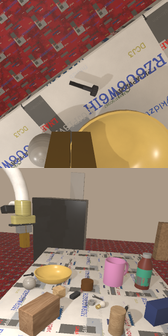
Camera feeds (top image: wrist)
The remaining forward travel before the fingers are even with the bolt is 112 mm.
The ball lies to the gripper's left.
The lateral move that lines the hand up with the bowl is 82 mm to the right.
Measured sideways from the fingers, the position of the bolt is 18 mm to the right.
